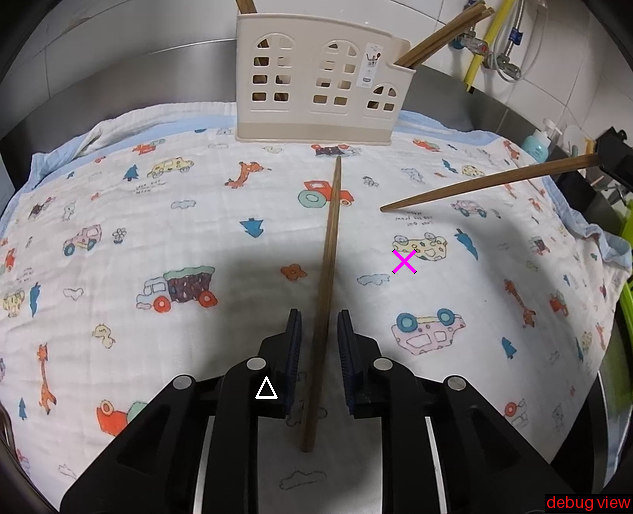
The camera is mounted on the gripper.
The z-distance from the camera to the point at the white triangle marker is 7.0 cm.
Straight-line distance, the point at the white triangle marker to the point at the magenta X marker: 12.8 cm.
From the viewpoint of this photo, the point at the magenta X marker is 16.5 cm away.
